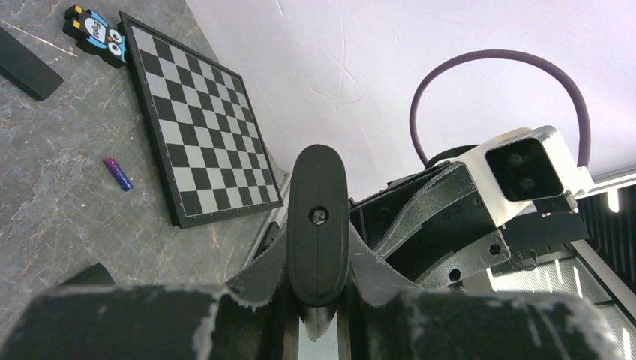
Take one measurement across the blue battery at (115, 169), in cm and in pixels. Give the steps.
Actual size ~ 4.4 cm
Edges: (107, 158), (130, 189)
Apparent size = sqrt((130 - 107)**2 + (189 - 158)**2) = 39 px
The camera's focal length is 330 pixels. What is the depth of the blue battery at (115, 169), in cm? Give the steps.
Depth = focal length * actual size / apparent size = 330 * 4.4 / 39 = 37.2 cm
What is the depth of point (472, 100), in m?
0.718
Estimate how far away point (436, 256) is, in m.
0.211
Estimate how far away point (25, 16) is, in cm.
34.4
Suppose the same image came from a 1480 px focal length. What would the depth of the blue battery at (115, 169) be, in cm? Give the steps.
Depth = focal length * actual size / apparent size = 1480 * 4.4 / 39 = 167.0 cm
